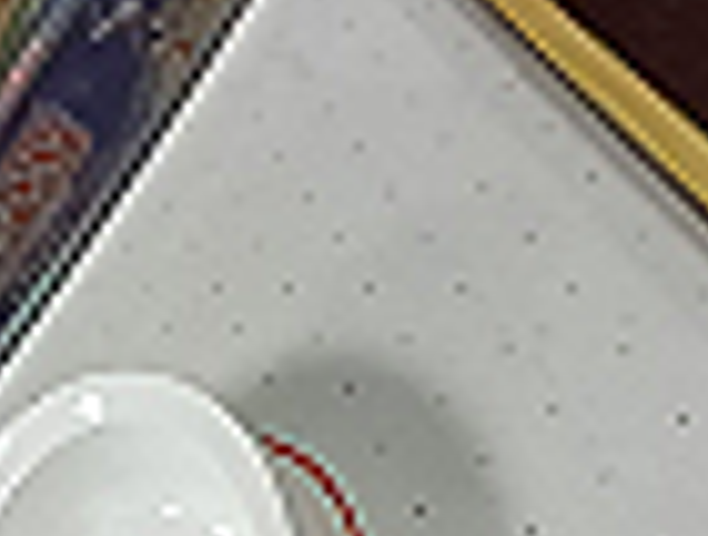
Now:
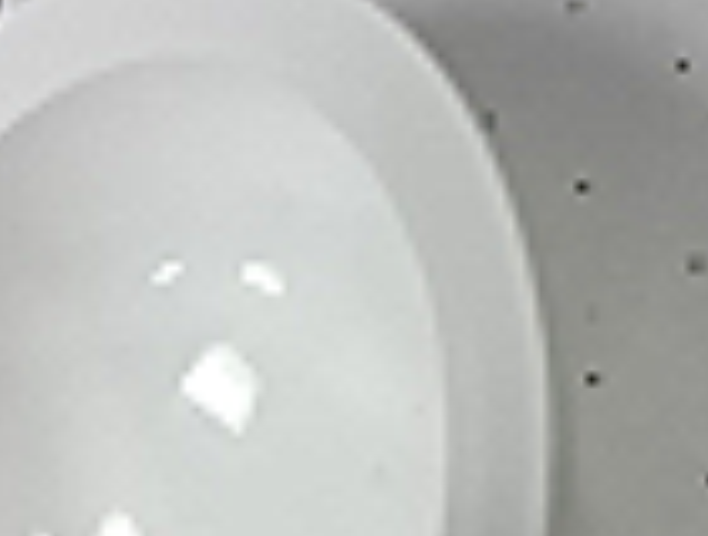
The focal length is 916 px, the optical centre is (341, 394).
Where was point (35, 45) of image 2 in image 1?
[119, 390]
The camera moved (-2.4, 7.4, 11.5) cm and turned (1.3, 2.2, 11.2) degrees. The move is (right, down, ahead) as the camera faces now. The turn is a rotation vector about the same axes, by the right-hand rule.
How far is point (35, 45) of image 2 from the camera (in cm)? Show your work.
Match in image 1: (119, 390)
Lens distortion: small
With the camera's turn undone = (119, 390) rotated by (-1.3, -2.2, -11.2) degrees = (87, 458)
Shift in y = 458 - 45 = 413 px
Pixels from centre = 458 - 394 = 64 px
Depth = (focal length * move down - pixels from centre * move ahead) / shift = (916 * 7.4 - 64 * 11.5) / 413 = (6778.4 - 736) / 413 = 6042.4 / 413 = 14.6 cm
